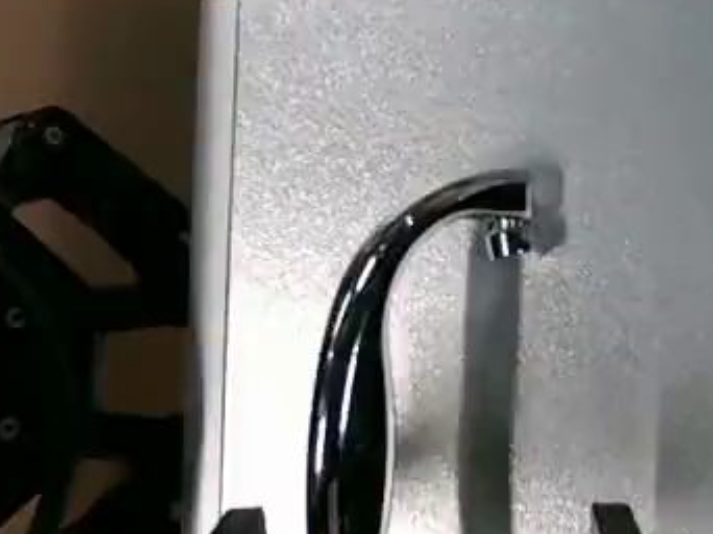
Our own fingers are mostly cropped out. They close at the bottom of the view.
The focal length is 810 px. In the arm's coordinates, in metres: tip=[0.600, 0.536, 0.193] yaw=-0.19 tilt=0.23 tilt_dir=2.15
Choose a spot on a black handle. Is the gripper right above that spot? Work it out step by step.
Black handle: pixel (351, 451)
Where the gripper would land: (458, 497)
Gap right in the picture ≈ -0.018 m
Gap up in the picture ≈ 0.014 m
Picture right, in the arm's axes = (cos(yaw), sin(yaw)) = (cos(-0.19), sin(-0.19)) = (0.982, -0.189)
Picture up, in the arm's axes = (-sin(yaw), cos(yaw)) = (0.189, 0.982)
Move = gap right × picture right + gap up × picture up = -0.018 × (0.982, -0.189) + 0.014 × (0.189, 0.982) = (-0.015, 0.017) m
Target = tip + move = (0.600, 0.536) + (-0.015, 0.017) = (0.585, 0.553) m
Length of the move = √((-0.015)² + 0.017²) = 0.023 m
Lined up (within 0.02 m)? 0.023 ≥ 0.02, so no
